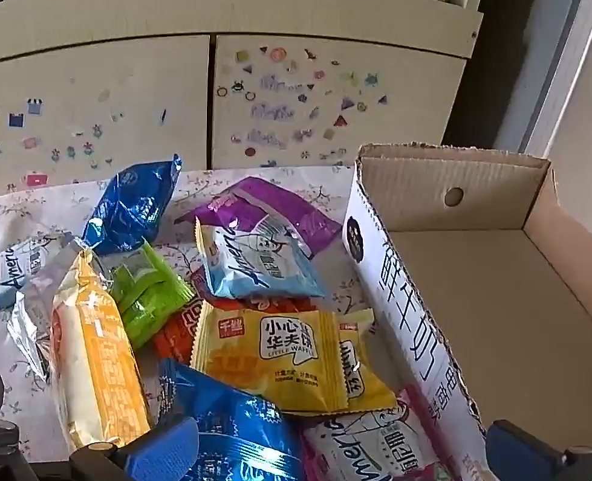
(1) Measure the straight-line distance from the point at (503, 121) to the point at (76, 385). I need it in cm.
Solution: It comes to 52.8 cm.
(2) Is the point at (484, 33) at less than 93 cm from the camera? Write 1 for yes and 0 for no.
Solution: 1
(3) Compare the depth of the point at (465, 358) and the point at (503, 121); which is closer to the camera?
Solution: The point at (465, 358) is the nearer one.
(4) What is the distance between the point at (484, 33) and the point at (435, 423), measured point to point, in cm?
Solution: roughly 50.2 cm
(5) Between the point at (552, 179) and the point at (76, 385), what's closest to the camera?
Solution: Should be the point at (76, 385).
(6) depth from camera for the point at (532, 405)
I need it in cm.
Solution: About 24.9 cm from the camera.
